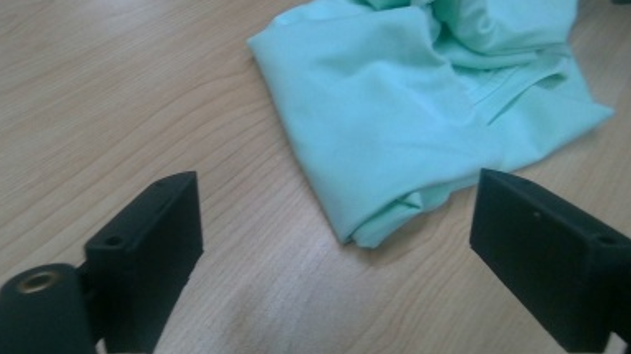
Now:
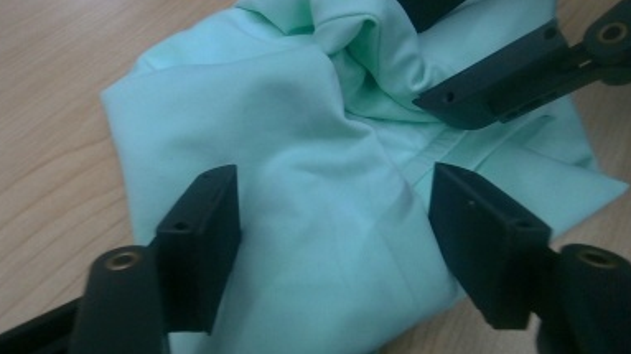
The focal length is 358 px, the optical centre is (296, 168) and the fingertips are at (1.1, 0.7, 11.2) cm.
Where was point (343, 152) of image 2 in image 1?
[428, 74]
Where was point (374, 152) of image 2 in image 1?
[450, 75]
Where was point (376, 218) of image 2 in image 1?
[449, 117]
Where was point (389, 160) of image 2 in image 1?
[460, 82]
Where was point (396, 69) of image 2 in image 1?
[469, 18]
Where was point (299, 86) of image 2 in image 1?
[404, 27]
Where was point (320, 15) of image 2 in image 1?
out of view
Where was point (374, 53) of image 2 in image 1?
[455, 5]
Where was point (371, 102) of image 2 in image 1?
[444, 50]
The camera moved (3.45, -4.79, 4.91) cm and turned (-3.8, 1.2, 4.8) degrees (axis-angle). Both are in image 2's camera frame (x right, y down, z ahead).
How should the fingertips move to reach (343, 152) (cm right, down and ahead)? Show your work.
In image 1: (428, 74)
Lens distortion: small
Without the rotation = (428, 74) rotated by (3.8, -1.2, -4.8) degrees = (413, 38)
Shift in y = 38 - 152 = -114 px
Pixels from centre = 38 - 168 = -130 px
Depth = (focal length * move down - pixels from centre * move ahead) / shift = (358 * (-4.79) - (-130) * 4.91) / (-114) = (-1714.82 - (-638.3)) / (-114) = -1076.52 / (-114) = 9.4 cm
Right of the camera = (x - centre x) * depth / focal length = (343 - 296) * 9.4 / 358 = 1.2 cm
Down from the camera = (y - centre y) * depth / focal length = (152 - 168) * 9.4 / 358 = -0.4 cm
Offset = (right, down, depth) - fingertips = (1.2, -0.4, 9.4) - (1.1, 0.7, 11.2) = (0.1, -1.1, -1.8) cm
Would closing now pinch that exact spot? maybe
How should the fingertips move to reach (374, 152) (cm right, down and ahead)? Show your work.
In image 1: (450, 75)
Lens distortion: small
Without the rotation = (450, 75) rotated by (3.8, -1.2, -4.8) degrees = (435, 38)
Shift in y = 38 - 152 = -114 px
Pixels from centre = 38 - 168 = -130 px
Depth = (focal length * move down - pixels from centre * move ahead) / shift = (358 * (-4.79) - (-130) * 4.91) / (-114) = (-1714.82 - (-638.3)) / (-114) = -1076.52 / (-114) = 9.4 cm
Right of the camera = (x - centre x) * depth / focal length = (374 - 296) * 9.4 / 358 = 2.0 cm
Down from the camera = (y - centre y) * depth / focal length = (152 - 168) * 9.4 / 358 = -0.4 cm
Offset = (right, down, depth) - fingertips = (2.0, -0.4, 9.4) - (1.1, 0.7, 11.2) = (0.9, -1.1, -1.8) cm
Would closing now pinch that exact spot? maybe
